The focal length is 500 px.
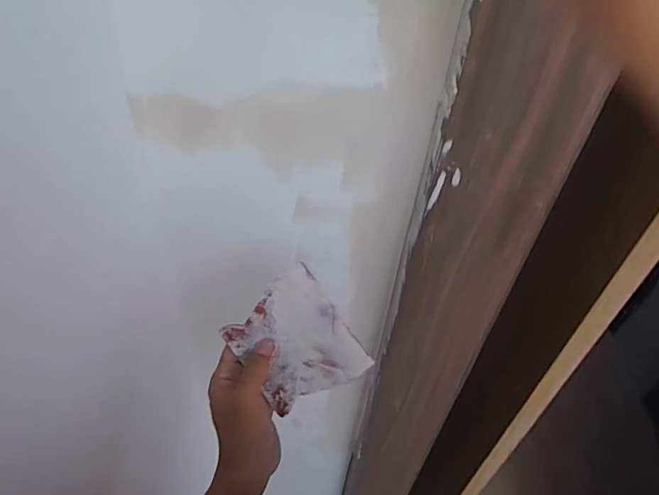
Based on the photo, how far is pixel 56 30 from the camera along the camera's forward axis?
1.201 feet

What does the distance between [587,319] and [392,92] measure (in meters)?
0.388

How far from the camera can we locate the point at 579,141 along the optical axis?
48.2cm

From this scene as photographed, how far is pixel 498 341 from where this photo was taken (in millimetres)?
904

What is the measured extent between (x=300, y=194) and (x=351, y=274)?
0.451 feet

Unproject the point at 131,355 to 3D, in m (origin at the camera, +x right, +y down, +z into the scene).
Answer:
(-0.204, 0.111, 0.509)

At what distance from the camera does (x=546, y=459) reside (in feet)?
7.344

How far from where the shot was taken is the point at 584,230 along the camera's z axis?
27.97 inches

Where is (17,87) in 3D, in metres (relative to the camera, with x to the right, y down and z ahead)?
(-0.222, -0.113, 0.351)

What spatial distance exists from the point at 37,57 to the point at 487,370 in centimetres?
86.0

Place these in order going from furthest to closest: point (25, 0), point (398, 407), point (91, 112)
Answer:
point (398, 407) → point (91, 112) → point (25, 0)

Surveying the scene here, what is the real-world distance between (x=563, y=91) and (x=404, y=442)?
74.4 cm

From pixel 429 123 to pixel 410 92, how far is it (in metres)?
0.036

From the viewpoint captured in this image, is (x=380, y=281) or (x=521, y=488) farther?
(x=521, y=488)

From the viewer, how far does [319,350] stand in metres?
0.491

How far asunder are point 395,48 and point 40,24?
0.268m

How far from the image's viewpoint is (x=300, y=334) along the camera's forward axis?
1.608 ft

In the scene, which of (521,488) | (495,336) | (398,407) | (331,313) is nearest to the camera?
(331,313)

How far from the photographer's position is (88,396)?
1.518 feet

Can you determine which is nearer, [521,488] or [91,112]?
[91,112]

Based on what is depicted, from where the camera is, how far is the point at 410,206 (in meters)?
0.539

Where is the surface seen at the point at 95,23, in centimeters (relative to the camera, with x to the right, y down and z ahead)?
(-18.7, -17.9, 39.7)
